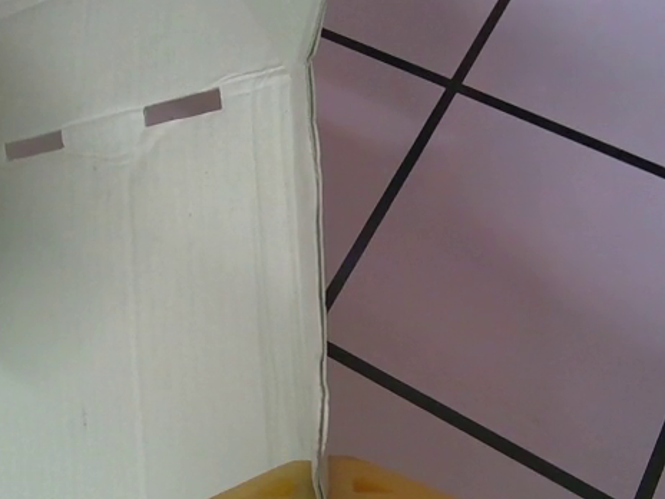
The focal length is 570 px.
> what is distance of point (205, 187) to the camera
5.0 inches
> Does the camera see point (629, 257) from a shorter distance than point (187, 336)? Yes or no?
no
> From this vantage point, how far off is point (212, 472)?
4.8 inches
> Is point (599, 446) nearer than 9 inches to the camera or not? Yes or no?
yes
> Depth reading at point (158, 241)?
5.2 inches
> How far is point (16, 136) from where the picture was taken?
6.2 inches
